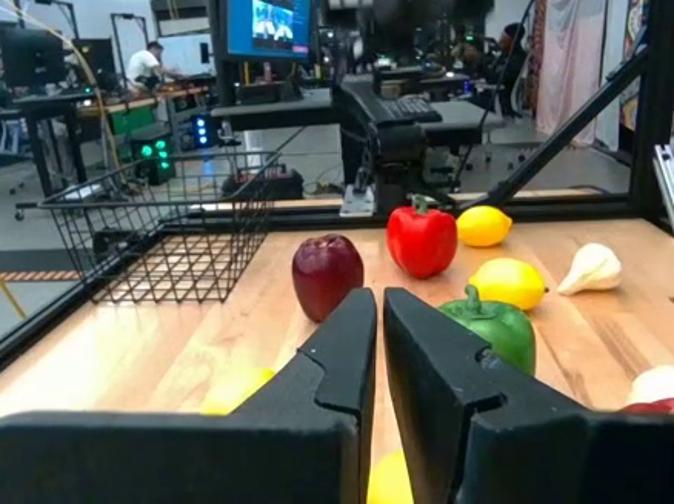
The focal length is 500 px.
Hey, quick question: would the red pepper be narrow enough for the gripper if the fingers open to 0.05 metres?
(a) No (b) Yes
a

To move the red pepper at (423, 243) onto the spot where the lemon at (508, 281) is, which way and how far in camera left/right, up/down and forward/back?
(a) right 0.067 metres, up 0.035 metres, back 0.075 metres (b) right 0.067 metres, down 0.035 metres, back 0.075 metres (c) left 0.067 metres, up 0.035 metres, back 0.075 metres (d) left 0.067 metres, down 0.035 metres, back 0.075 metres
b

